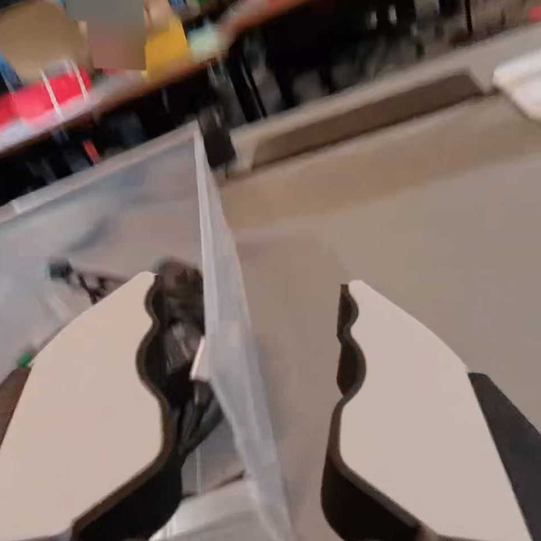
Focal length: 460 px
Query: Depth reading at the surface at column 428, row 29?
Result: It's about 3.57 metres away.
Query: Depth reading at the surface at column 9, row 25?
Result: It's about 1.69 metres away.
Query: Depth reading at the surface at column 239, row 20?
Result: It's about 1.66 metres away.
